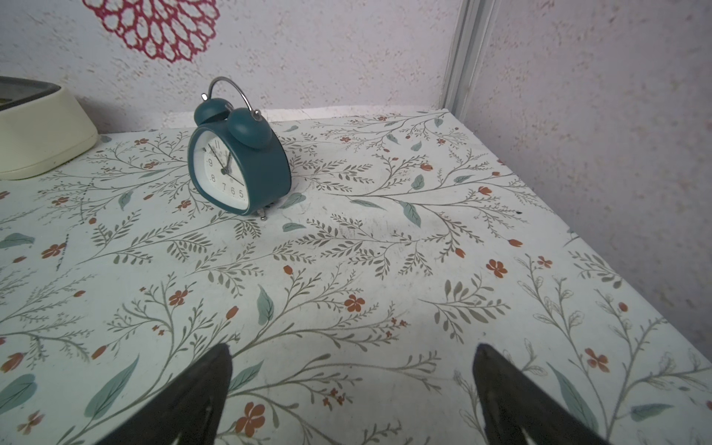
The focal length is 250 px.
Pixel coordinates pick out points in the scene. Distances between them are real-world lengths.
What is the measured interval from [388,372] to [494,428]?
0.087 meters

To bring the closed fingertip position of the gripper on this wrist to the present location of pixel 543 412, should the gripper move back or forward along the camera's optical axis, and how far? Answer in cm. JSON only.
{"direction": "back", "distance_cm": 3.1}

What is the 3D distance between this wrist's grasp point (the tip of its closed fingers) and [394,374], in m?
0.084

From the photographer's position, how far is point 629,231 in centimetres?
23.4

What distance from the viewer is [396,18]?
393 millimetres

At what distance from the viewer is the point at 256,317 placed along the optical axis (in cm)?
18.6

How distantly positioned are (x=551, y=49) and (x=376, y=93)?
256 millimetres

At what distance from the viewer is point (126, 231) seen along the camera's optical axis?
24.5cm

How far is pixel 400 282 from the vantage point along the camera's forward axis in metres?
0.208

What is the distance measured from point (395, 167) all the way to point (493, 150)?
0.606 ft

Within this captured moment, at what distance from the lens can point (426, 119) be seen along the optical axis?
1.401ft

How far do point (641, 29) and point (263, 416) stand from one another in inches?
15.70

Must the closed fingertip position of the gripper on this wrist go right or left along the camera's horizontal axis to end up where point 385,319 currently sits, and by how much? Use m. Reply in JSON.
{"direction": "right", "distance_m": 0.023}

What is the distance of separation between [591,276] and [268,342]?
26.9cm

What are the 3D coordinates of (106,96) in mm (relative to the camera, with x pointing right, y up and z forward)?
(-392, 180, 395)

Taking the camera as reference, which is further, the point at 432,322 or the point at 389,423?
the point at 432,322

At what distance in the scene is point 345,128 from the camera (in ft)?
1.318

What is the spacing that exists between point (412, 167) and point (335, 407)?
0.260 metres

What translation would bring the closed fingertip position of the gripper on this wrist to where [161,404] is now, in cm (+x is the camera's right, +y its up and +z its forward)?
(-5.1, 0.5, -3.0)

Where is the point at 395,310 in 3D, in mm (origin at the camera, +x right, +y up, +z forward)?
(33, -66, 191)

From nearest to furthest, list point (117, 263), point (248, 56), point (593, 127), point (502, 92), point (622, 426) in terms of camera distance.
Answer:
point (622, 426)
point (117, 263)
point (593, 127)
point (502, 92)
point (248, 56)

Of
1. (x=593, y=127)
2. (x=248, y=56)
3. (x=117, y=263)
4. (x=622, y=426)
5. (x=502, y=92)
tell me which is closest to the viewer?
(x=622, y=426)

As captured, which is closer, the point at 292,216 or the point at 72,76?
the point at 292,216

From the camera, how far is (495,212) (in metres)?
0.267

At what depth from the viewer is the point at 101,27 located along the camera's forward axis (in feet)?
1.134

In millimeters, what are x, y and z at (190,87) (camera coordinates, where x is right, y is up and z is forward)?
(-268, 200, 409)

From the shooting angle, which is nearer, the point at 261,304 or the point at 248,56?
the point at 261,304
